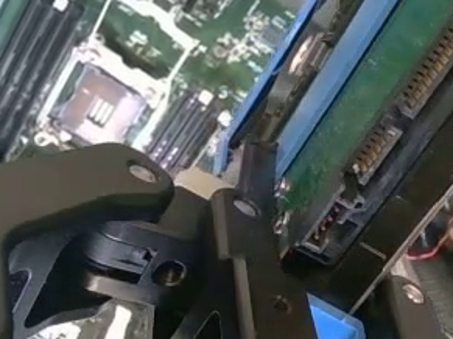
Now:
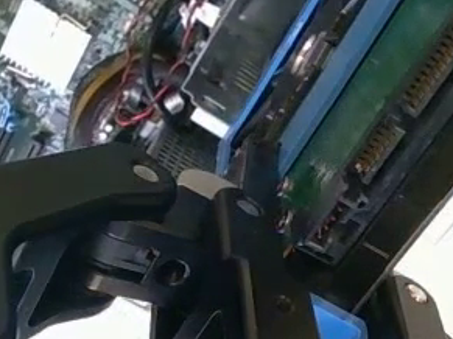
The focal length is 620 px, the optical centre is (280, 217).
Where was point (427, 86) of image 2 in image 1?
moved
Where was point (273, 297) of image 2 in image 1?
on the gripper
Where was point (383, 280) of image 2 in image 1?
on the gripper
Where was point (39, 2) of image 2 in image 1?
hidden
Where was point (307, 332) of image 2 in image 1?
on the gripper
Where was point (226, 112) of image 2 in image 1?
out of view
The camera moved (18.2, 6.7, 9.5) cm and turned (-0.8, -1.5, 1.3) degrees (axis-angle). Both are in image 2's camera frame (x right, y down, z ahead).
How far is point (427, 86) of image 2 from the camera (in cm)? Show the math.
Match in image 1: it moved, so can't triangulate
Depth by eye ~ 11.4 cm
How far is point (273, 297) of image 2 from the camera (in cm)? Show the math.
Match in image 1: it moves with the camera, so can't triangulate
Depth by eye ~ 9.3 cm
